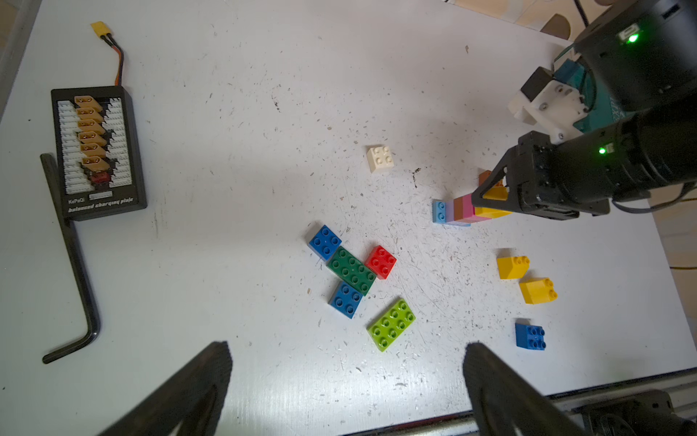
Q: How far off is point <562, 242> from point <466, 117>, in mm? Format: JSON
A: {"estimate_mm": 275}
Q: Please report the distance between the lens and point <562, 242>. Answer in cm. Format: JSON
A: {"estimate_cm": 44.0}
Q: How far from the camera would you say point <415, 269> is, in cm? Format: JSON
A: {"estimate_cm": 35.5}
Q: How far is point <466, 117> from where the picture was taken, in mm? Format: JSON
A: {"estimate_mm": 452}
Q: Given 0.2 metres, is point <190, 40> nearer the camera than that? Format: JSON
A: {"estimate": false}
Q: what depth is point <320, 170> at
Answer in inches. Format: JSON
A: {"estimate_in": 13.9}
